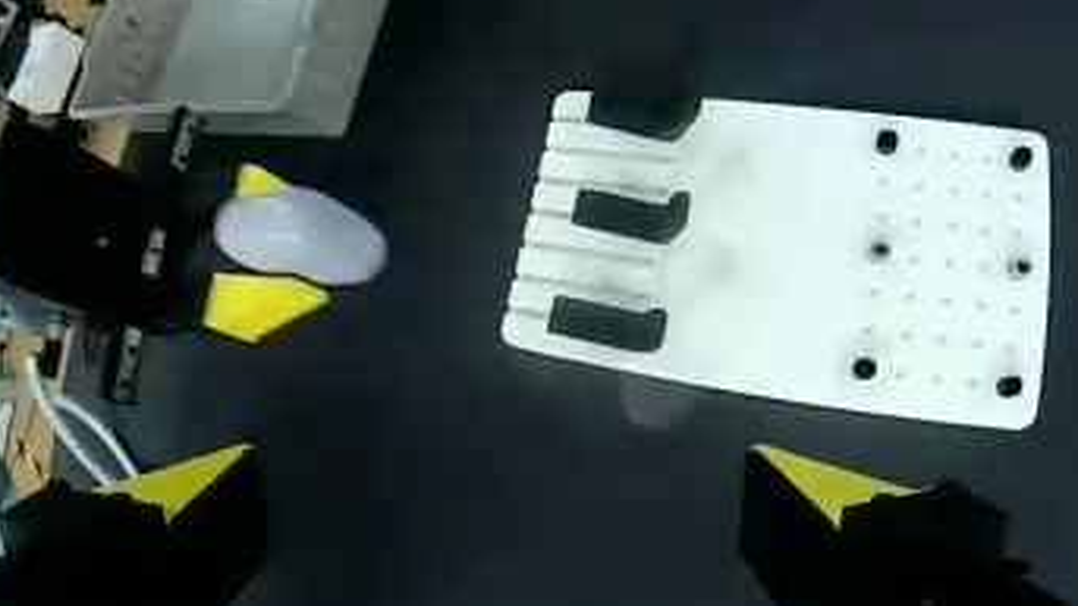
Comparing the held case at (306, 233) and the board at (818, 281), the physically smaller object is the held case.
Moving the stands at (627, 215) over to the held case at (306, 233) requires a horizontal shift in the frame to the left.
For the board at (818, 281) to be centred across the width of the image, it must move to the left.
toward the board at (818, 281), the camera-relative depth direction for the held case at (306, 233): farther
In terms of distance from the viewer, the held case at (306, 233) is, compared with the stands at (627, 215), closer.
